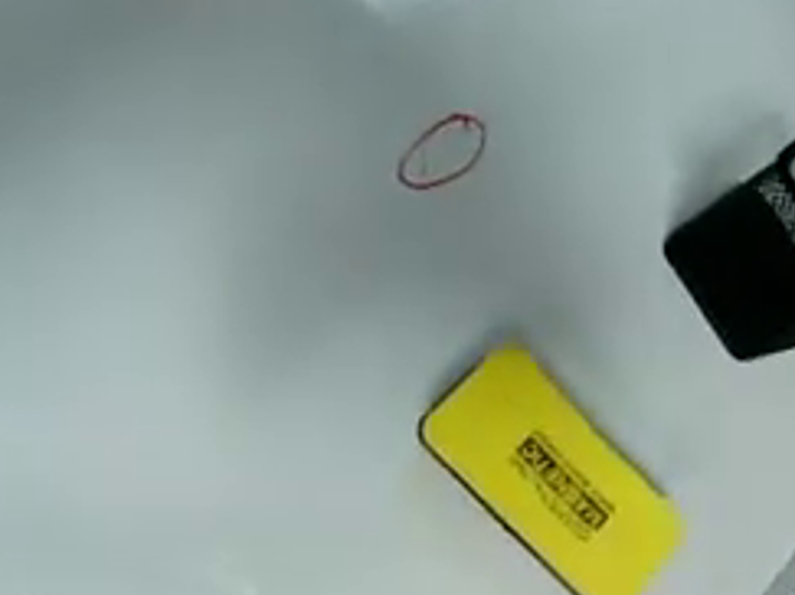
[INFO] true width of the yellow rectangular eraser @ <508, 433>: 0.049 m.
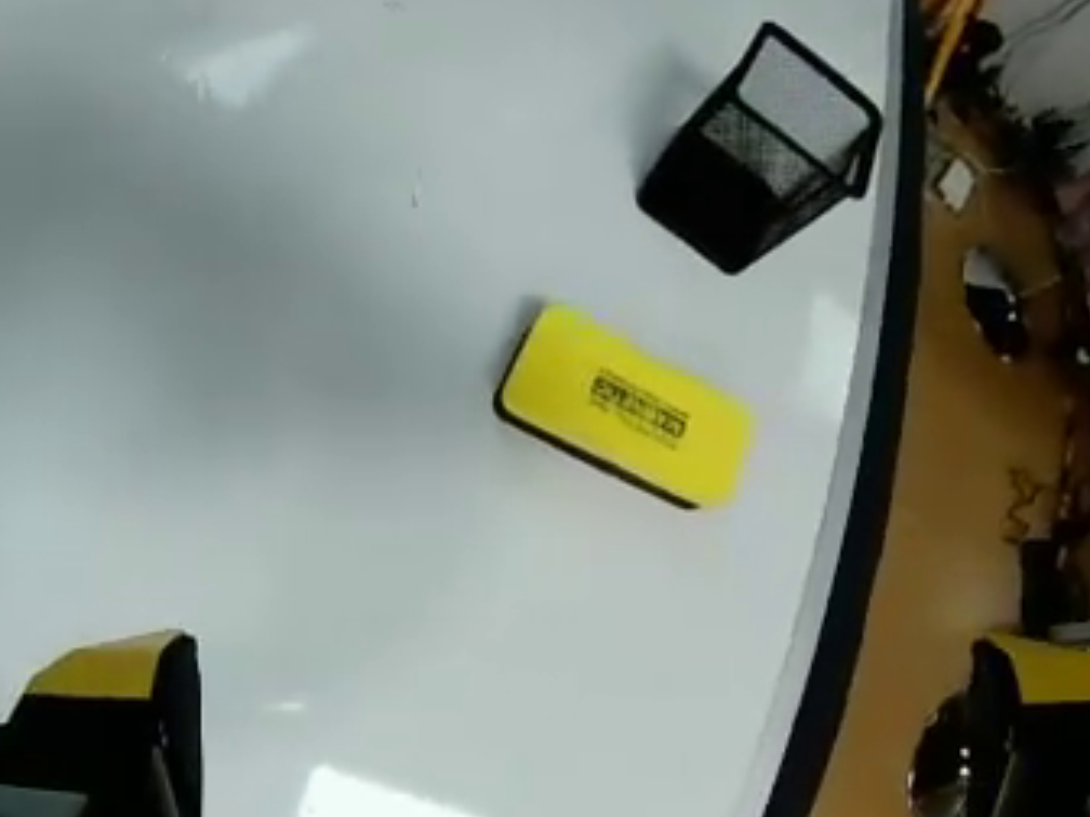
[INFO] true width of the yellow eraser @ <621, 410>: 0.053 m.
